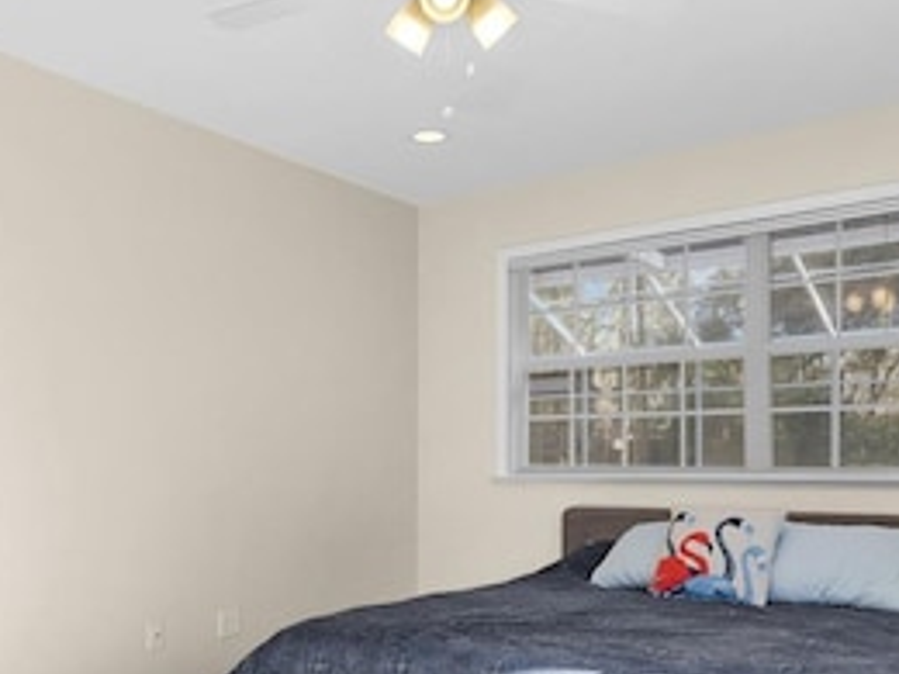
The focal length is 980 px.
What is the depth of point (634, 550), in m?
3.861
